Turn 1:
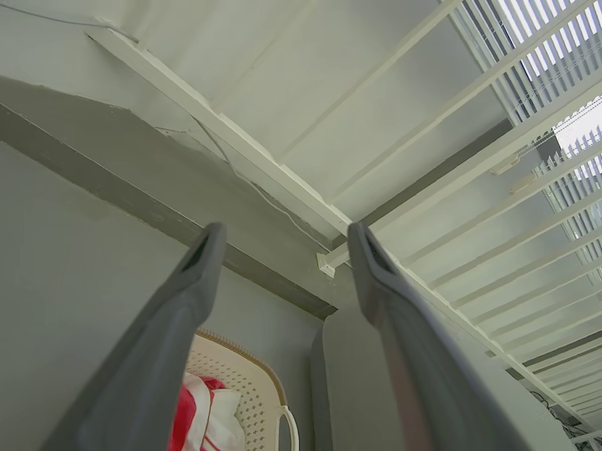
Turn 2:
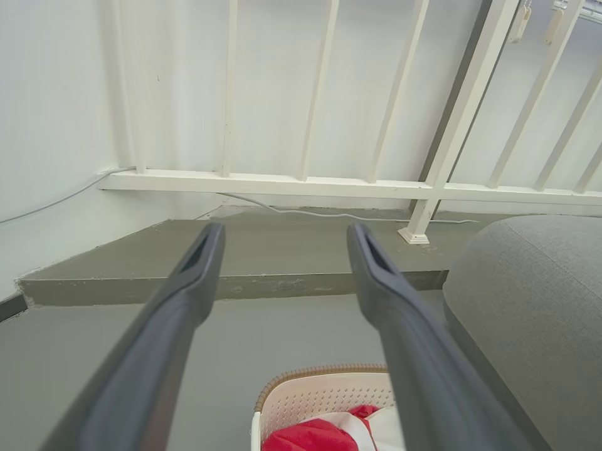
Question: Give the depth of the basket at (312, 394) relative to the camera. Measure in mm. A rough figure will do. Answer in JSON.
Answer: {"result_mm": 487}

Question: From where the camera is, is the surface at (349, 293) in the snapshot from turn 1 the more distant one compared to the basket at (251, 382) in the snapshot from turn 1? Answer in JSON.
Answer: {"result": true}

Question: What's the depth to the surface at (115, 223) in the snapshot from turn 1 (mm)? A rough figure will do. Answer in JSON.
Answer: {"result_mm": 598}

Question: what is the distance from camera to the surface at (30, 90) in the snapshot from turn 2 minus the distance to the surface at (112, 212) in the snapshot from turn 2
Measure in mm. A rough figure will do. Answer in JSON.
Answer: {"result_mm": -235}

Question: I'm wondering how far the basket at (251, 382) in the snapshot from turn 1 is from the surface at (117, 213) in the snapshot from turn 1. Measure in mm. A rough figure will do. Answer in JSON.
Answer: {"result_mm": 433}

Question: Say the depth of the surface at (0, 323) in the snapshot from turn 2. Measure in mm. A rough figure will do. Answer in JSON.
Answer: {"result_mm": 558}

